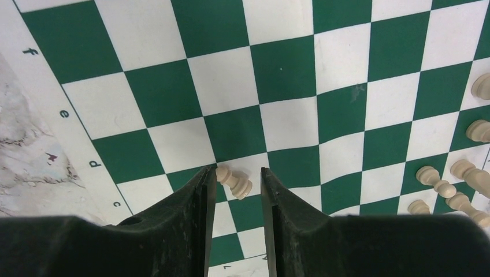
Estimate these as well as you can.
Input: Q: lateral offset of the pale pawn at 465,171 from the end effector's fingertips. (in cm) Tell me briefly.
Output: 18.5 centimeters right, roughly.
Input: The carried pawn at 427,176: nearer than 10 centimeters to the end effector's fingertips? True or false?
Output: False
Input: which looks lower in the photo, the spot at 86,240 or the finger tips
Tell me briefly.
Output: In the photo, the spot at 86,240 appears lower than the finger tips.
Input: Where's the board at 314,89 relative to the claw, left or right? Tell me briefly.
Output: Confirmed: right.
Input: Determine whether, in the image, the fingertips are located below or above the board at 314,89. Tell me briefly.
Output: In the image, the fingertips are below the board at 314,89.
